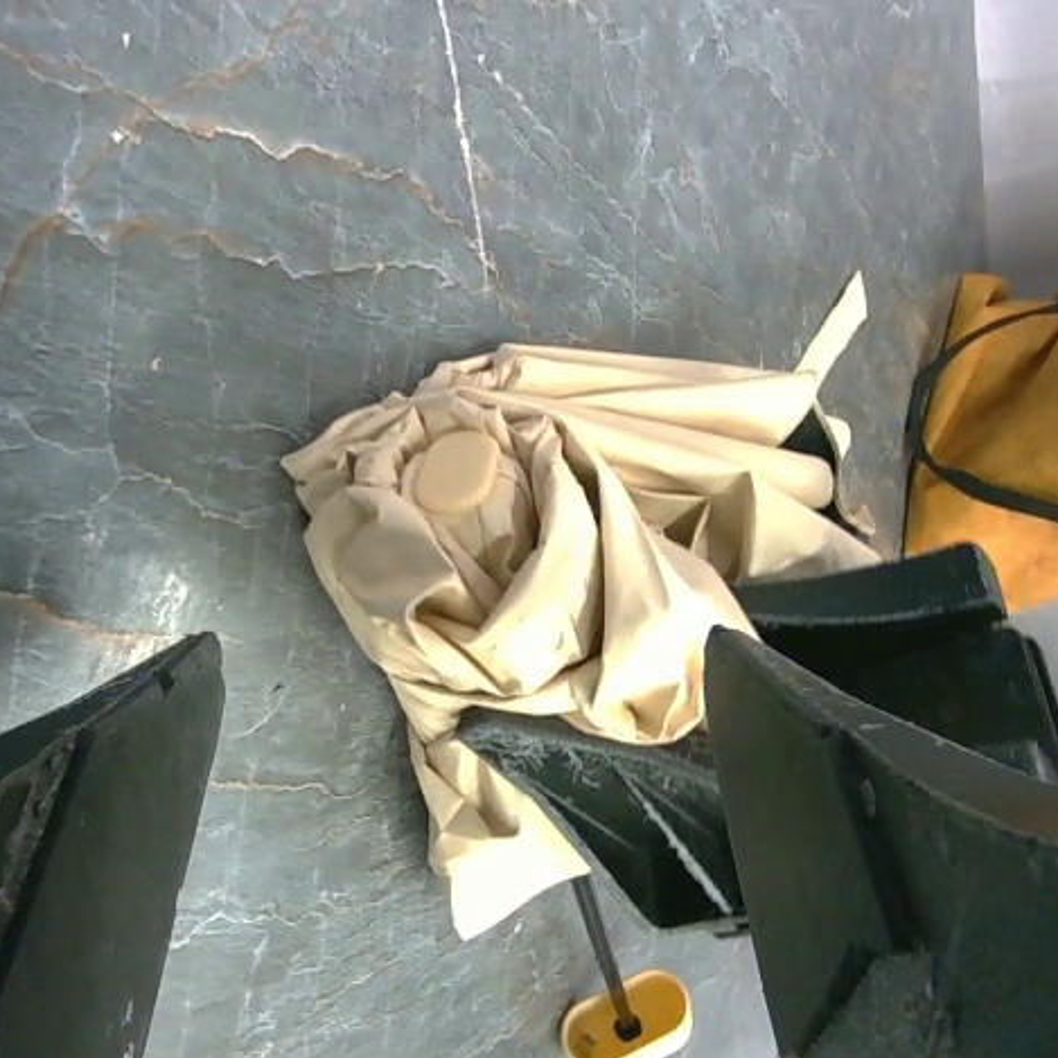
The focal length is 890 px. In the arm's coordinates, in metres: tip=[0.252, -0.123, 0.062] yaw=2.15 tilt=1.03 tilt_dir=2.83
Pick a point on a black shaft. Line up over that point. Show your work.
Black shaft: pixel (628, 1027)
Where the gripper would land: (245, 591)
Gap right in the picture ≈ 0.157 m
Gap up in the picture ≈ -0.232 m
Picture right, in the arm's axes = (cos(yaw), sin(yaw)) = (cos(2.15), sin(2.15)) = (-0.547, 0.837)
Picture up, in the arm's axes = (-sin(yaw), cos(yaw)) = (-0.837, -0.547)
Move = gap right × picture right + gap up × picture up = 0.157 × (-0.547, 0.837) + (-0.232) × (-0.837, -0.547) = (0.108, 0.258) m
New position = tip + move = (0.252, -0.123) + (0.108, 0.258) = (0.360, 0.135) m
Distance to move = √(0.108² + 0.258²) = 0.280 m
Already lined up (within 0.02 m)? 0.280 ≥ 0.02, so no
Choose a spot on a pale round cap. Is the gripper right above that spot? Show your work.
Pale round cap: pixel (463, 461)
Where the gripper would land: (245, 591)
Gap right in the picture ≈ 0.033 m
Gap up in the picture ≈ 0.026 m
Picture right, in the arm's axes = (cos(yaw), sin(yaw)) = (cos(2.15), sin(2.15)) = (-0.547, 0.837)
Picture up, in the arm's axes = (-sin(yaw), cos(yaw)) = (-0.837, -0.547)
Move = gap right × picture right + gap up × picture up = 0.033 × (-0.547, 0.837) + 0.026 × (-0.837, -0.547) = (-0.040, 0.013) m
New position = tip + move = (0.252, -0.123) + (-0.040, 0.013) = (0.212, -0.110) m
Distance to move = √((-0.040)² + 0.013²) = 0.042 m
Lined up (within 0.02 m)? 0.042 ≥ 0.02, so no
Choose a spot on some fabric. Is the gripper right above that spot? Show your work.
Fabric: pixel (497, 587)
Where the gripper would land: (245, 591)
Gap right in the picture ≈ 0.027 m
Gap up in the picture ≈ 0.003 m
Picture right, in the arm's axes = (cos(yaw), sin(yaw)) = (cos(2.15), sin(2.15)) = (-0.547, 0.837)
Picture up, in the arm's axes = (-sin(yaw), cos(yaw)) = (-0.837, -0.547)
Move = gap right × picture right + gap up × picture up = 0.027 × (-0.547, 0.837) + 0.003 × (-0.837, -0.547) = (-0.017, 0.021) m
New position = tip + move = (0.252, -0.123) + (-0.017, 0.021) = (0.235, -0.102) m
Distance to move = √((-0.017)² + 0.021²) = 0.027 m
Lined up (within 0.02 m)? 0.027 ≥ 0.02, so no
